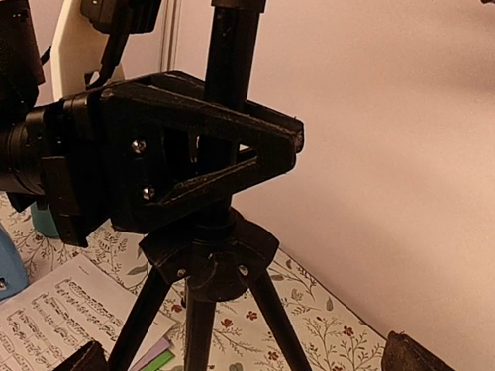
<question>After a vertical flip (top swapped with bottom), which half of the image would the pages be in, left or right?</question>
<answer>left</answer>
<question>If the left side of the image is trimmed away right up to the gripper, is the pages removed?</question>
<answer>yes</answer>
